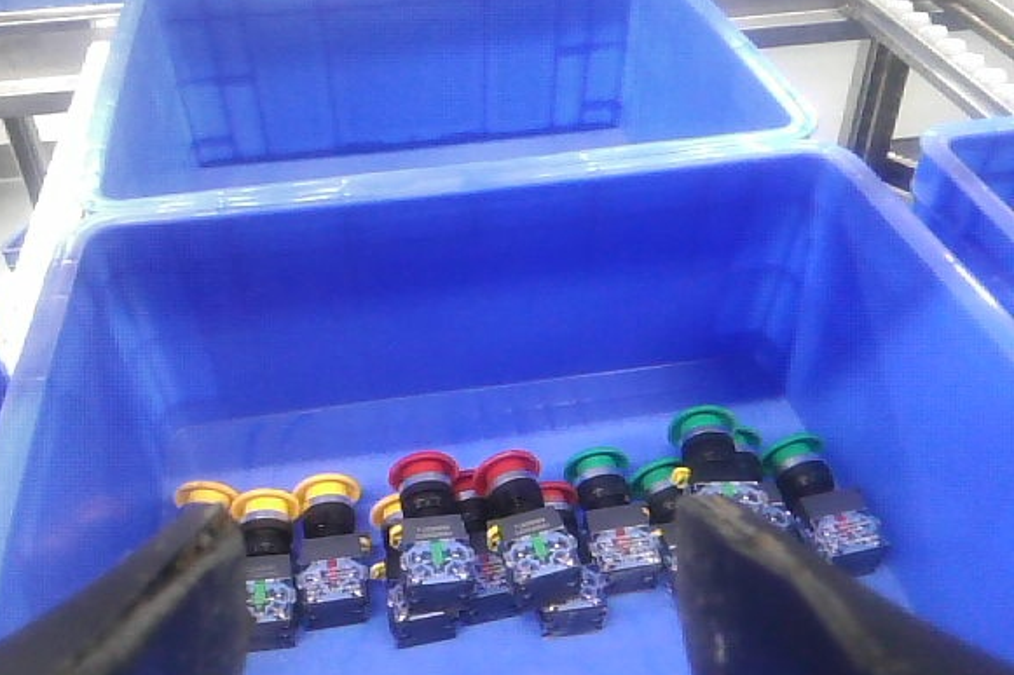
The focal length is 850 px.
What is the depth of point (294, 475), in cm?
51.7
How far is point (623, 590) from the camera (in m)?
0.46
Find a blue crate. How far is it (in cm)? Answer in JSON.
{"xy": [259, 82], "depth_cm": 72.8}
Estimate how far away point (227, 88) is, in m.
0.72
